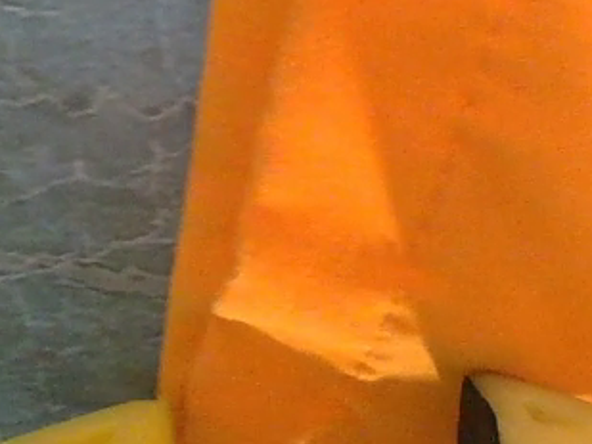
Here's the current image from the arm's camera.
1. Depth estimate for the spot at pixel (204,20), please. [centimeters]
It's roughly 8.7 cm from the lens.
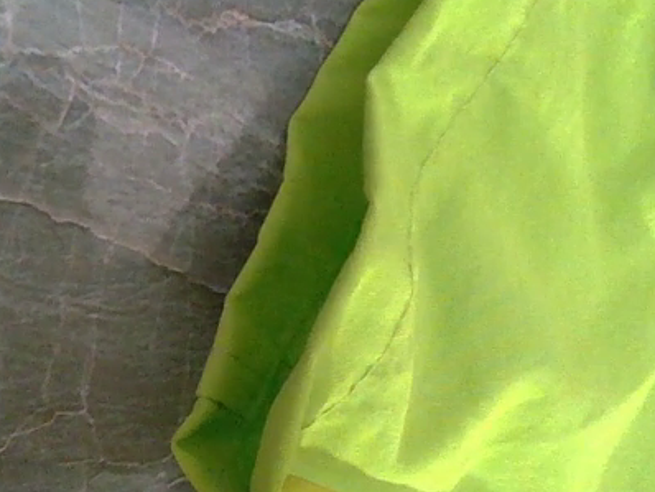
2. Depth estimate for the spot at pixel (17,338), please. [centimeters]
It's roughly 9.0 cm from the lens.
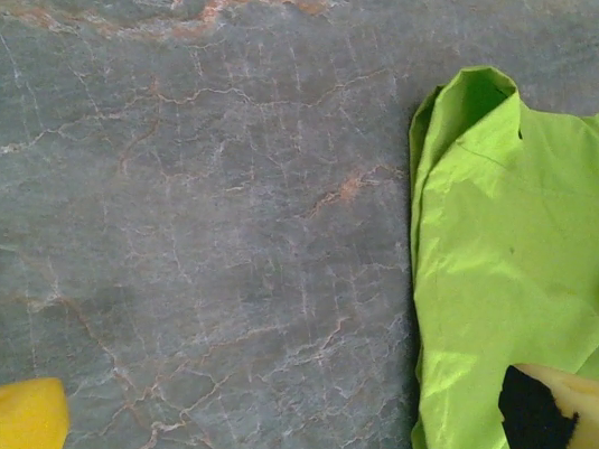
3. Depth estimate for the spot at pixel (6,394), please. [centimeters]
It's roughly 7.9 cm from the lens.
